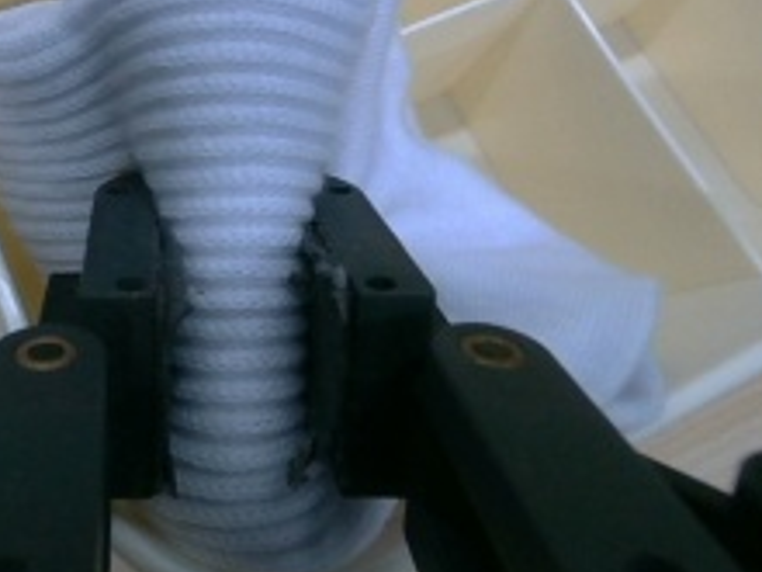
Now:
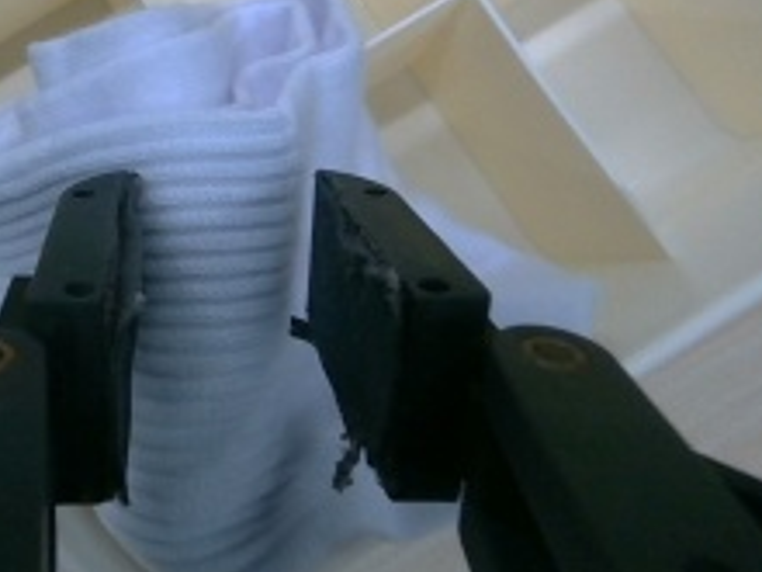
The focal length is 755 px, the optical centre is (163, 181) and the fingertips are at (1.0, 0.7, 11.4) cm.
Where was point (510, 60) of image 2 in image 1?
[598, 63]
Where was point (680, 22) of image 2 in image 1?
[716, 85]
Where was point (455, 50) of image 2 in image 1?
[518, 57]
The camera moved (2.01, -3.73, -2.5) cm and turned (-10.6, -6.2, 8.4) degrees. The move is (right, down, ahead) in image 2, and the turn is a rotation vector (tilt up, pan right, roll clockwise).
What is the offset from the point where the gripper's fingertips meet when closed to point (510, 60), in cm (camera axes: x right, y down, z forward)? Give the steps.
In image 1: (598, 63)
Lens distortion: small
With the camera's turn undone = (598, 63) rotated by (10.6, 6.2, -8.4) degrees = (708, -180)
Parallax in y = -180 - 60 = -240 px
Pixels from centre = -180 - 181 = -361 px
Depth = (focal length * move down - pixels from centre * move ahead) / parallax = (755 * (-3.73) - (-361) * (-2.5)) / (-240) = (-2816.15 - 902.5) / (-240) = -3718.65 / (-240) = 15.5 cm
Right of the camera = (x - centre x) * depth / focal length = (510 - 163) * 15.5 / 755 = 7.1 cm
Down from the camera = (y - centre y) * depth / focal length = (60 - 181) * 15.5 / 755 = -2.5 cm
From the fingertips = (right, down, depth) - fingertips = (7.1, -2.5, 15.5) - (1.0, 0.7, 11.4) = (6.1, -3.2, 4.1) cm
If I closed now, would that point be between the fingertips? no
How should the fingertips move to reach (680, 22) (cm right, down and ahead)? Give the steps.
In image 1: (716, 85)
Lens distortion: small
With the camera's turn undone = (716, 85) rotated by (10.6, 6.2, -8.4) degrees = (855, -179)
Parallax in y = -179 - 22 = -201 px
Pixels from centre = -179 - 181 = -360 px
Depth = (focal length * move down - pixels from centre * move ahead) / parallax = (755 * (-3.73) - (-360) * (-2.5)) / (-201) = (-2816.15 - 900) / (-201) = -3716.15 / (-201) = 18.5 cm
Right of the camera = (x - centre x) * depth / focal length = (680 - 163) * 18.5 / 755 = 12.7 cm
Down from the camera = (y - centre y) * depth / focal length = (22 - 181) * 18.5 / 755 = -3.9 cm
From the fingertips = (right, down, depth) - fingertips = (12.7, -3.9, 18.5) - (1.0, 0.7, 11.4) = (11.7, -4.6, 7.1) cm
If I closed now, would that point be between the fingertips? no
